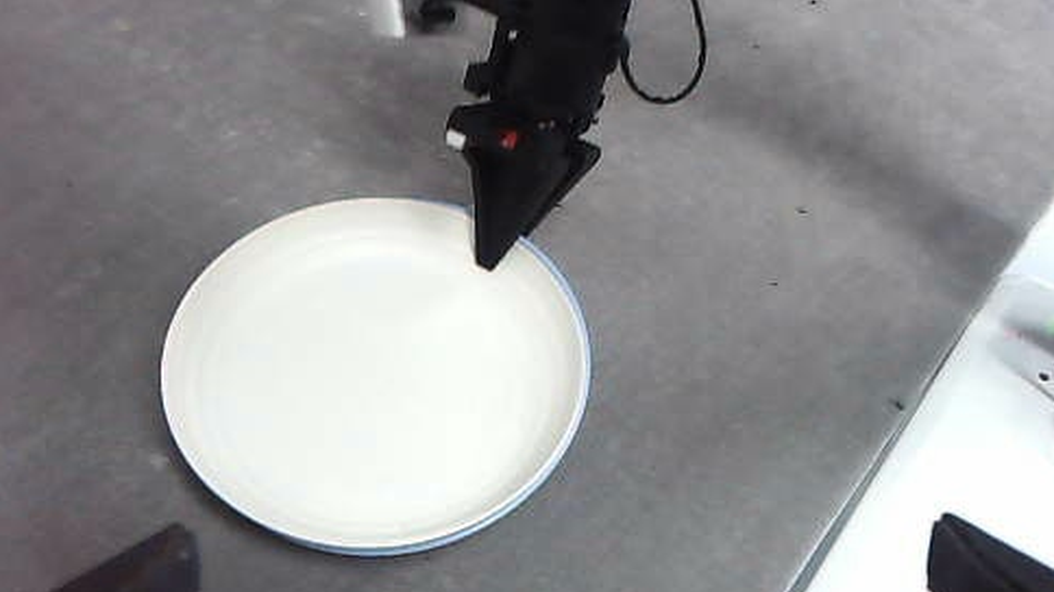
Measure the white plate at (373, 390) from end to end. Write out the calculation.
Actual size: about 22.6 cm
Edges: (162, 377), (589, 377)
Size in the image = 589 - 162 = 427 px
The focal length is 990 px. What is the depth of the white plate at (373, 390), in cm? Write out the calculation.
Depth = focal length * actual size / size in the image = 990 * 22.6 / 427 = 52.4 cm
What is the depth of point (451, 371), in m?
0.549
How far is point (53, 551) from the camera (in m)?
0.474
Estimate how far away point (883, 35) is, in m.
0.816
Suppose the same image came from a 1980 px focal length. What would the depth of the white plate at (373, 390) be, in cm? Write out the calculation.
Depth = focal length * actual size / size in the image = 1980 * 22.6 / 427 = 104.8 cm
